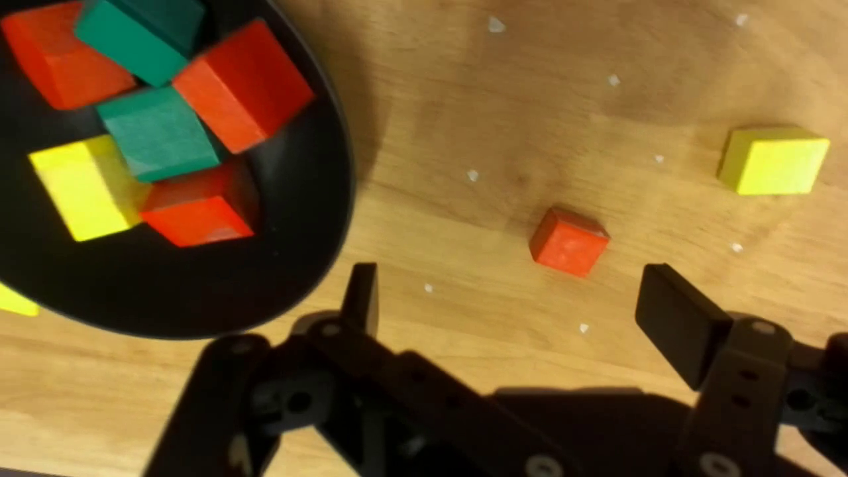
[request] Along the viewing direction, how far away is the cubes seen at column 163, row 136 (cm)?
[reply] 21 centimetres
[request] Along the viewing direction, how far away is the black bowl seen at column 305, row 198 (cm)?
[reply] 24 centimetres
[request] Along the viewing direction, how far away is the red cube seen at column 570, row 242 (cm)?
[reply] 26 centimetres
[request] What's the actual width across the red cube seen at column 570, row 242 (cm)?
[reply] 4 centimetres
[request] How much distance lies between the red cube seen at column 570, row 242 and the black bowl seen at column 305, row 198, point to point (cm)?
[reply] 14 centimetres
